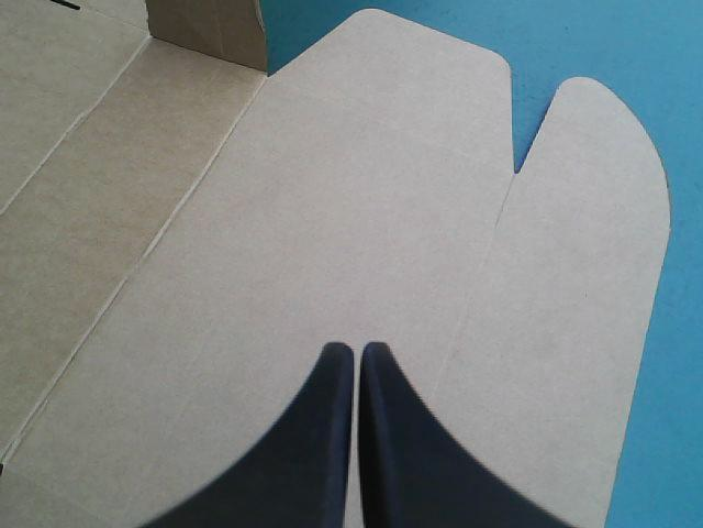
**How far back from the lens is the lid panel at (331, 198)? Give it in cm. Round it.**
Roughly 35 cm.

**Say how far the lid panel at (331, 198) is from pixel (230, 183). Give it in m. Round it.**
Roughly 0.07 m.

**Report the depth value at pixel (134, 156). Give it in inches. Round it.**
Roughly 14 in.

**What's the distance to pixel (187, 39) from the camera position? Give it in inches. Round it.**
Roughly 15 in.

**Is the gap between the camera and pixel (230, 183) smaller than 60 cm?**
Yes.

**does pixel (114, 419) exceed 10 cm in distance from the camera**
Yes.

